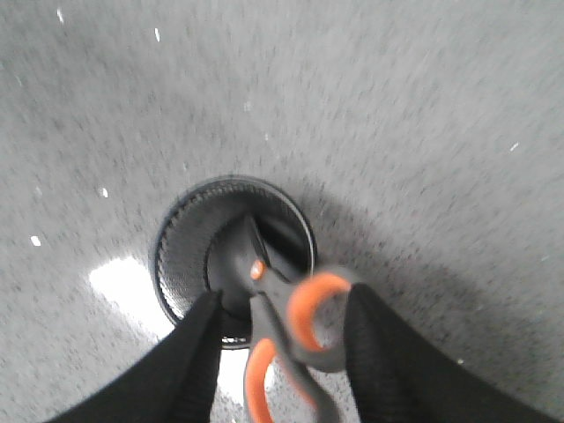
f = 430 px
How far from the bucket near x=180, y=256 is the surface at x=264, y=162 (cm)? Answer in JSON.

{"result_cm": 11.6}

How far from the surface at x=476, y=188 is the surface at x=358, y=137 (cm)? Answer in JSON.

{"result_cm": 9.5}

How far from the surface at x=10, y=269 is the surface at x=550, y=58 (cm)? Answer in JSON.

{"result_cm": 44.6}

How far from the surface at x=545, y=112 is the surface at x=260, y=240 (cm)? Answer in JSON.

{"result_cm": 23.7}

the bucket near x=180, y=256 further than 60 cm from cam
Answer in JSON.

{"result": false}

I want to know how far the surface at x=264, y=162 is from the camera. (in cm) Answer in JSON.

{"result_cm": 33.7}

